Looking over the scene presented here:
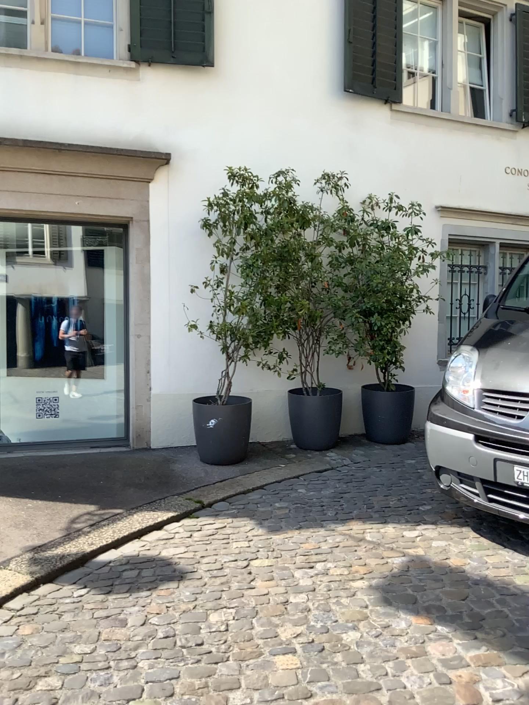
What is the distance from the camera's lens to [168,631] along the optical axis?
2506 mm

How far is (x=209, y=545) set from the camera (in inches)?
134

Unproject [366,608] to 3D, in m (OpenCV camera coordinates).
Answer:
(0.45, 1.16, 2.63)

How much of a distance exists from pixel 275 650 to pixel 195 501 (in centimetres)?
186

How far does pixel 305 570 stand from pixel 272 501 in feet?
3.65

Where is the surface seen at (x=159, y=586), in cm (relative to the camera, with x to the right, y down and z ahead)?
(-52, 117, 291)

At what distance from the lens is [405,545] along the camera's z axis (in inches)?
131

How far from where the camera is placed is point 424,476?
4.62 m

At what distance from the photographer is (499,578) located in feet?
9.51

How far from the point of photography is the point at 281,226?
4938 millimetres

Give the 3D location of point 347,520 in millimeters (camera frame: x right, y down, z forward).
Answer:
(522, 1090, 3756)

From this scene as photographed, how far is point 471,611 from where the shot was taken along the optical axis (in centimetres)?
258

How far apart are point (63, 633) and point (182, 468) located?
7.90 ft

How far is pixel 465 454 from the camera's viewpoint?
343 centimetres

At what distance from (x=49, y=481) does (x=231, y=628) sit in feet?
8.28

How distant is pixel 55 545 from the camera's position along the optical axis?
11.1ft
